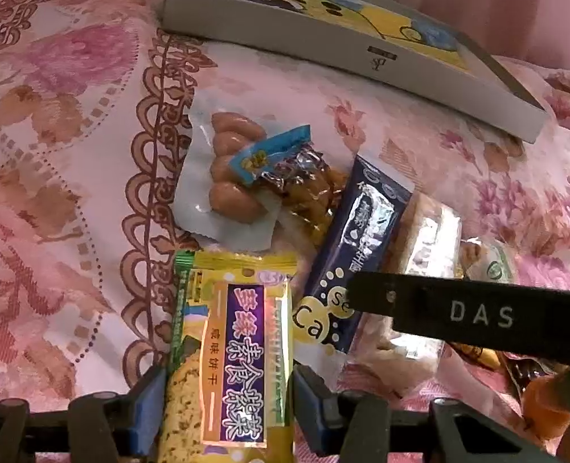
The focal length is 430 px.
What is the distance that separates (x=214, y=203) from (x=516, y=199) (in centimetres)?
27.1

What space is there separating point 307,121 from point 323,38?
0.253 feet

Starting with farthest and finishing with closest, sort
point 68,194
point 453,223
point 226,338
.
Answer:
point 453,223, point 68,194, point 226,338

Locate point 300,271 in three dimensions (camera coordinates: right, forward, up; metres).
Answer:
(0.009, 0.225, -0.021)

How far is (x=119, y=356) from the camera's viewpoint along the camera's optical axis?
155mm

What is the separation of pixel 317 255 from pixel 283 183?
0.142ft

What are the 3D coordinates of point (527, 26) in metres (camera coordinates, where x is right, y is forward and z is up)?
(0.388, 0.528, 0.327)

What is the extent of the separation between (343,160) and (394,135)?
0.055 metres

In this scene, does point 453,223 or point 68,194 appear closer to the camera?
point 68,194

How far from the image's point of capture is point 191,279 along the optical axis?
17.4cm

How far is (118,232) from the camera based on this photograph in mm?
193

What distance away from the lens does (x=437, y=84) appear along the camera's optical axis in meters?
0.317

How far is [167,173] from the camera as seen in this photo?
8.61 inches

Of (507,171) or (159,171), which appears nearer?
(159,171)

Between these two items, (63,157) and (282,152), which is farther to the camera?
(282,152)

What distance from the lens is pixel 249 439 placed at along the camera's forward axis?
0.406 feet

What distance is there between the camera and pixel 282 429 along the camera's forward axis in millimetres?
129

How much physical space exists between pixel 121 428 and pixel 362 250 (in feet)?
0.539

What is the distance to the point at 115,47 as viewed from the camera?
234mm

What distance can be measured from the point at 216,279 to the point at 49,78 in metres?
0.165

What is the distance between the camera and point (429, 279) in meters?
0.135

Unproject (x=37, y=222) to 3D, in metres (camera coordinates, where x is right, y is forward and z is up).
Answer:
(-0.117, 0.178, 0.007)

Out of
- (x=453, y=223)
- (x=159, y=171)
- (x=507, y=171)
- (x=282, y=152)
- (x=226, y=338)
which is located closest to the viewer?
(x=226, y=338)
